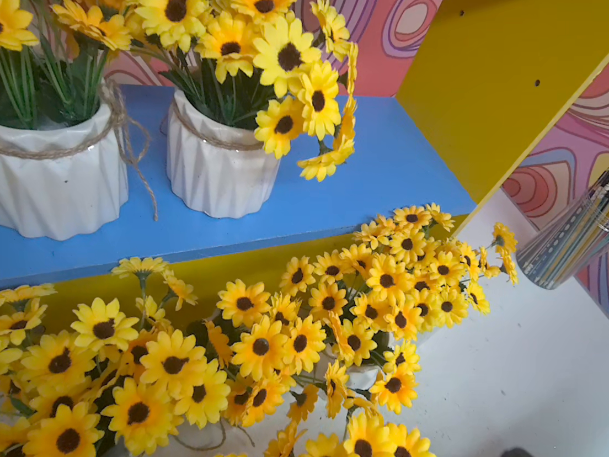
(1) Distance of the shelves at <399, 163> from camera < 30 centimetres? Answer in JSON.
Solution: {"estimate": false}
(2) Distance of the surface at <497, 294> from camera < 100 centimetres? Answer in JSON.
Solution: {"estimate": true}
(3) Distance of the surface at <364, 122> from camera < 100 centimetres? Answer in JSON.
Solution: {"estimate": true}
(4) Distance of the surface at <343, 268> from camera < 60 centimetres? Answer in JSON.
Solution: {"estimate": true}
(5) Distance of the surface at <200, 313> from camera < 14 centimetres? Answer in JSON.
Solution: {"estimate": false}
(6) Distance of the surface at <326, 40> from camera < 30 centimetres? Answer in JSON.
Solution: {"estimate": true}
